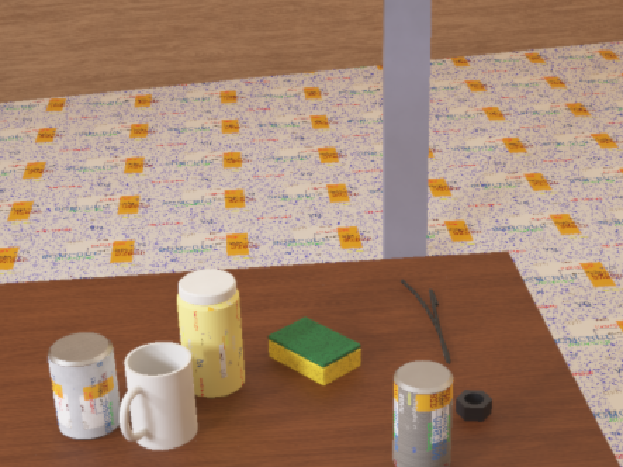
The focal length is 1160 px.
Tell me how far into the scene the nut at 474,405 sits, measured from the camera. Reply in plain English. The distance from the camera to the nut at 474,405 is 1.39 metres.
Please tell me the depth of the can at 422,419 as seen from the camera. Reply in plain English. The can at 422,419 is at a depth of 1.26 metres.
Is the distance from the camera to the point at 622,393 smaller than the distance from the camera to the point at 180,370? No
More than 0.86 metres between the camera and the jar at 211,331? Yes
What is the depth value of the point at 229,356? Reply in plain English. The point at 229,356 has a depth from the camera of 1.44 metres.
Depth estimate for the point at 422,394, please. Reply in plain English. The picture puts the point at 422,394 at a depth of 1.25 metres.
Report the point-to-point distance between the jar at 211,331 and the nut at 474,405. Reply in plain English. The jar at 211,331 and the nut at 474,405 are 0.33 metres apart.
